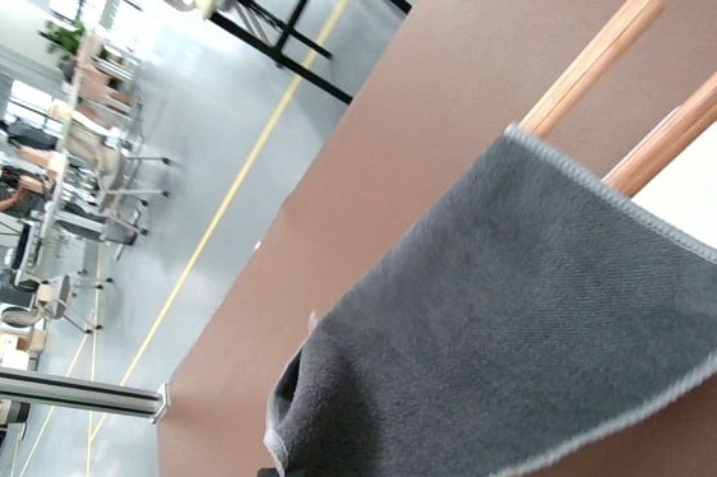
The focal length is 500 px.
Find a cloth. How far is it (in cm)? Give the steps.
Location: (540, 316)
Edges: (384, 256), (578, 447)
Size in pixels = √((578 - 384)² + (447 - 256)²) = 272 px
True size ≈ 10.2 cm
Depth = focal length × true size / size in pixels = 500 × 10.2 / 272 = 18.8 cm
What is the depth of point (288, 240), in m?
0.673
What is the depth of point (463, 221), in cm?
20.4
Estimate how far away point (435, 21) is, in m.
0.528
